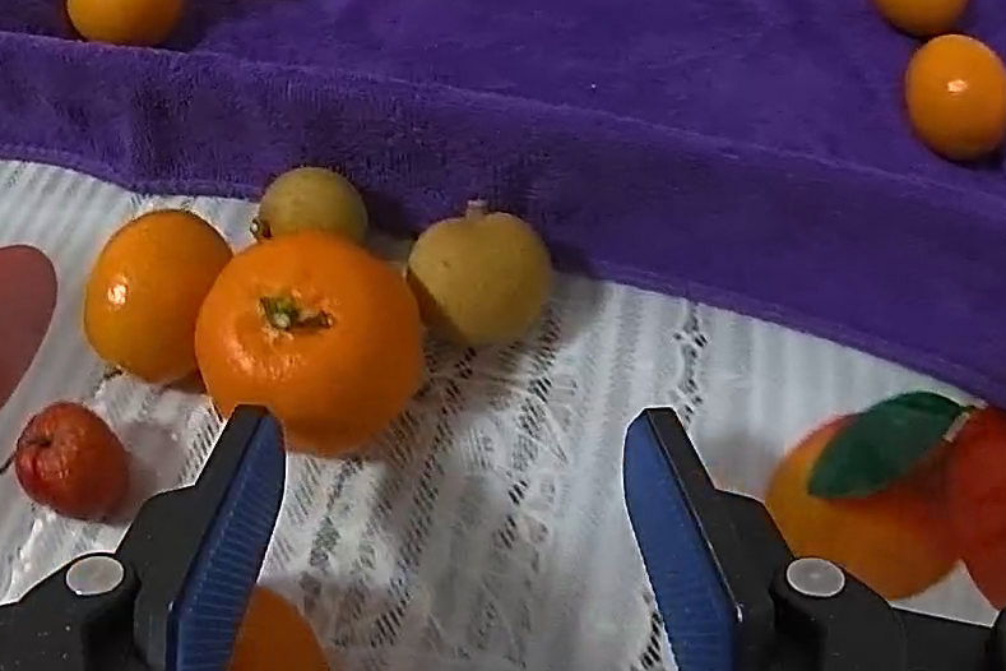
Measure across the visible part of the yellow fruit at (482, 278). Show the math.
Real size ≈ 2.5 cm
Edge pixels: (453, 220), (513, 340)
Size in pixels = √((513 − 453)² + (340 − 220)²) = 134 px
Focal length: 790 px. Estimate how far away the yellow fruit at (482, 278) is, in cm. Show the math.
Distance = focal length × real size ÷ size in pixels = 790 × 2.5 ÷ 134 = 14.7 cm
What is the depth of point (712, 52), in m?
0.208
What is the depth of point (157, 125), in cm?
17.9
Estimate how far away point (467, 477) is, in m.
0.142
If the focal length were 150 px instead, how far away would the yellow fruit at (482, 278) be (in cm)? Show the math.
Distance = focal length × real size ÷ size in pixels = 150 × 2.5 ÷ 134 = 2.8 cm
